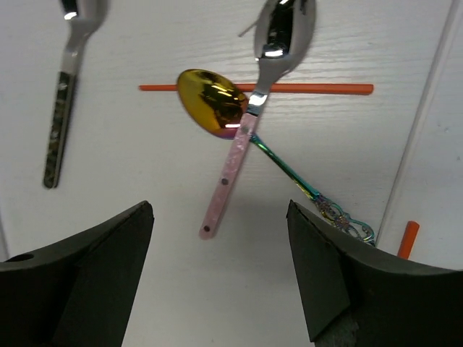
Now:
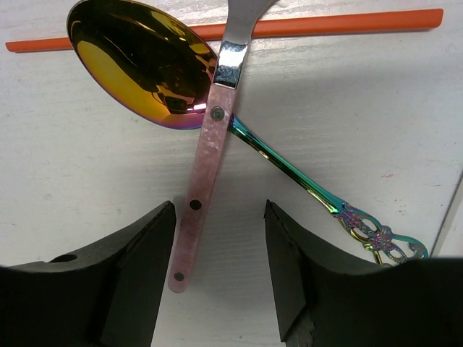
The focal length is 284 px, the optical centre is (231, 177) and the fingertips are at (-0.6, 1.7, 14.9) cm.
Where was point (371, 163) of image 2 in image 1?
[337, 170]
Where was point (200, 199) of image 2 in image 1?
[228, 178]
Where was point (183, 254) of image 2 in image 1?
[214, 215]
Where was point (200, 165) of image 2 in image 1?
[231, 158]
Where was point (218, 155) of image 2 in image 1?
[242, 153]
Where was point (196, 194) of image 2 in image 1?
[226, 174]
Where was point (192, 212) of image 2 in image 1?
[221, 187]
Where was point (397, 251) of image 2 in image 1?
[353, 231]
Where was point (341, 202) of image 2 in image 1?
[316, 192]
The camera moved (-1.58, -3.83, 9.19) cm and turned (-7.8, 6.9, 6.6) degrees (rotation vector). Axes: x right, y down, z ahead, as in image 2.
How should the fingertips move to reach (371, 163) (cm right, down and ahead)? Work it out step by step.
Match in image 1: (337, 170)
Lens distortion: small
With the camera's turn undone = (337, 170) rotated by (7.8, -6.9, -6.6) degrees = (297, 122)
Parallax in x = 297 - 371 = -74 px
Pixels from centre = 297 - 231 = 66 px
Depth = (focal length * move right - pixels from centre * move ahead) / parallax = (284 * (-1.58) - 66 * 9.19) / (-74) = (-448.72 - 606.54) / (-74) = -1055.26 / (-74) = 14.3 cm
Right of the camera = (x - centre x) * depth / focal length = (371 - 231) * 14.3 / 284 = 7.0 cm
Down from the camera = (y - centre y) * depth / focal length = (163 - 177) * 14.3 / 284 = -0.7 cm
From the fingertips = (right, down, depth) - fingertips = (7.0, -0.7, 14.3) - (-0.6, 1.7, 14.9) = (7.6, -2.4, -0.6) cm
Would closing now pinch that exact spot? no
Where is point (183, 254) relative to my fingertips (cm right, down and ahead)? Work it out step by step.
Match in image 1: (214, 215)
Lens distortion: small
With the camera's turn undone = (214, 215) rotated by (7.8, -6.9, -6.6) degrees = (182, 180)
Parallax in y = 180 - 254 = -74 px
Pixels from centre = 180 - 177 = 3 px
Depth = (focal length * move down - pixels from centre * move ahead) / parallax = (284 * (-3.83) - 3 * 9.19) / (-74) = (-1087.72 - 27.57) / (-74) = -1115.29 / (-74) = 15.1 cm
Right of the camera = (x - centre x) * depth / focal length = (183 - 231) * 15.1 / 284 = -2.6 cm
Down from the camera = (y - centre y) * depth / focal length = (254 - 177) * 15.1 / 284 = 4.1 cm
From the fingertips = (right, down, depth) - fingertips = (-2.6, 4.1, 15.1) - (-0.6, 1.7, 14.9) = (-2.0, 2.4, 0.2) cm
Would closing now pinch that exact spot? maybe
